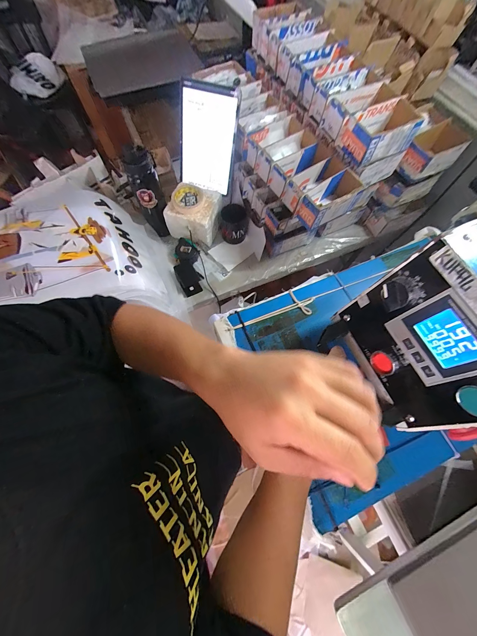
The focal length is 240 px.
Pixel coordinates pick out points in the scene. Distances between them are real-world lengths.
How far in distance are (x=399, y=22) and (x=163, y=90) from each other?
0.92 m

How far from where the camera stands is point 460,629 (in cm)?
40.7

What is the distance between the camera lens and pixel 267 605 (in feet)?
0.82

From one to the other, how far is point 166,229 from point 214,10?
172.9cm

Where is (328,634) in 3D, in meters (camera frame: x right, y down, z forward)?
(0.352, 1.235, 0.954)

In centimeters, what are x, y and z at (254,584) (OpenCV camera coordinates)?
(1.6, 27.7, 25.3)

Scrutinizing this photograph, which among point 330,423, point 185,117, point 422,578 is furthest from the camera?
point 185,117

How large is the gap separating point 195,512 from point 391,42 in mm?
1145

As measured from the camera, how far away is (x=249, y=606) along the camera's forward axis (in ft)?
0.81

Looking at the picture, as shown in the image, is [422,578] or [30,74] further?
[30,74]

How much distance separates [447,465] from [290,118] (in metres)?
0.96

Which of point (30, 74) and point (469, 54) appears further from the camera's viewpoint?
point (30, 74)

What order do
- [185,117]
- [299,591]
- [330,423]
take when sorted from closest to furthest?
1. [330,423]
2. [185,117]
3. [299,591]

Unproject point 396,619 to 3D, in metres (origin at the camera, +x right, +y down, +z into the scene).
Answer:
(0.255, 0.488, 0.396)

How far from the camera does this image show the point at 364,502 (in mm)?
401

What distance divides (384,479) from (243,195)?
2.552ft

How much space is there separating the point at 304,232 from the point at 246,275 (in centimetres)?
21.7

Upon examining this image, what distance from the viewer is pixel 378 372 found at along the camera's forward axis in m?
0.28

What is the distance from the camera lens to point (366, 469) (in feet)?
0.50

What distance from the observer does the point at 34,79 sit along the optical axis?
1.69 metres

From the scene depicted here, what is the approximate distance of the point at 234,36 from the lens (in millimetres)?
1650

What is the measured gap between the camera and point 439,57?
64.1 centimetres

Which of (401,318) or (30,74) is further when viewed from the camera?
(30,74)
